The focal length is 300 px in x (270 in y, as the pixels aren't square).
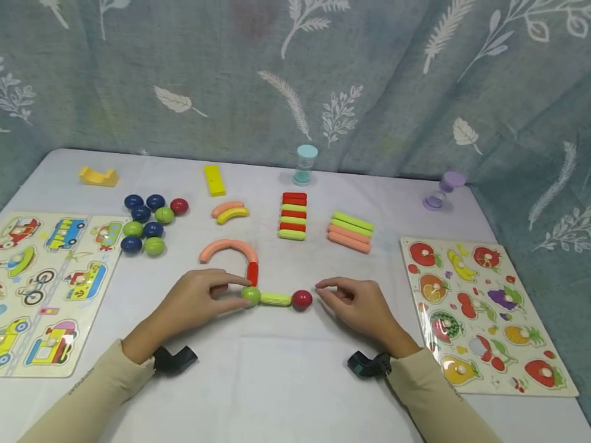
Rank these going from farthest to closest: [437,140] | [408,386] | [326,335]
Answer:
[437,140] > [326,335] > [408,386]

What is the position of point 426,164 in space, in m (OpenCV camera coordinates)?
(0.321, -0.155, 0.744)

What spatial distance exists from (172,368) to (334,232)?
37.8 centimetres

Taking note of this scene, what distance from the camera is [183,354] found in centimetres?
42.0

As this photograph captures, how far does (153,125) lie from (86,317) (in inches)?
16.87

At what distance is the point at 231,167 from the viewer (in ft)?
2.26

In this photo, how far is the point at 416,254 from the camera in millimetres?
597

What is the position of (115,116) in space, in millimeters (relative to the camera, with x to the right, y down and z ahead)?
(-374, -244, 606)

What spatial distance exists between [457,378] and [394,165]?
0.49 m

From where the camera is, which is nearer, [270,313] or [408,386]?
[408,386]

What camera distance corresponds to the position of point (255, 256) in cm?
53.2

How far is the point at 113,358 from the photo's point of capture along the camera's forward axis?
354mm

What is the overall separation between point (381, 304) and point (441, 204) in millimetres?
354

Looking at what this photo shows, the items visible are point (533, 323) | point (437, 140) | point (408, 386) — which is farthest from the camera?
point (437, 140)

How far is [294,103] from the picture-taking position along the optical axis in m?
0.60

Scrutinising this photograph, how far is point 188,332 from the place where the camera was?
0.46 m

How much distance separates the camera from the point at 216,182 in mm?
639

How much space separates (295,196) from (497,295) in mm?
438

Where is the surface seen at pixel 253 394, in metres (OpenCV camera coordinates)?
(-0.059, 0.267, 0.412)

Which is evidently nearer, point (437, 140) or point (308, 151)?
point (308, 151)

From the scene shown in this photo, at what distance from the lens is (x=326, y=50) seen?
51.8cm

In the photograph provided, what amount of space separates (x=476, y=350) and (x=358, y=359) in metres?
0.21

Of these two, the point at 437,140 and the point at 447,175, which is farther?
the point at 437,140
